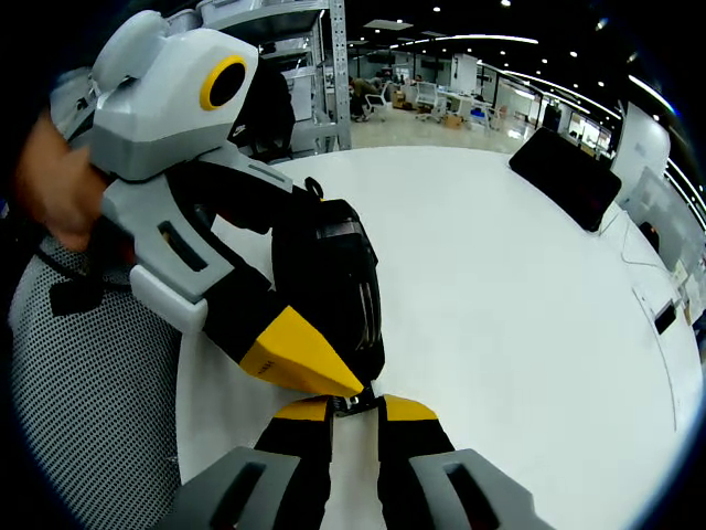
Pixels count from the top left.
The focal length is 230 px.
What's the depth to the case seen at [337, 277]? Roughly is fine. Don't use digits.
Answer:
ten centimetres
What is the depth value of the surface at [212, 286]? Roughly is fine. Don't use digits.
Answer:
seven centimetres
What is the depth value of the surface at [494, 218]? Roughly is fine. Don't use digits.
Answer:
twenty-five centimetres
